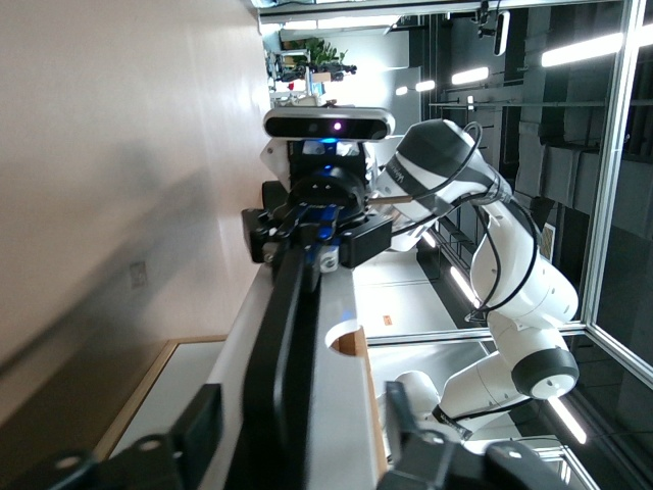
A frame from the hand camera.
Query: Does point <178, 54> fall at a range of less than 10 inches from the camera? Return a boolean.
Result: False
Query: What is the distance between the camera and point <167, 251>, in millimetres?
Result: It's about 438 millimetres away.
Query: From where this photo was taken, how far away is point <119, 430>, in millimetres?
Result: Looks like 312 millimetres.
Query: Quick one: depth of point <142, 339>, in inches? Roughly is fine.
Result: 14 inches from the camera.
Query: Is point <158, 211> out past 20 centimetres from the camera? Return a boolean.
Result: True
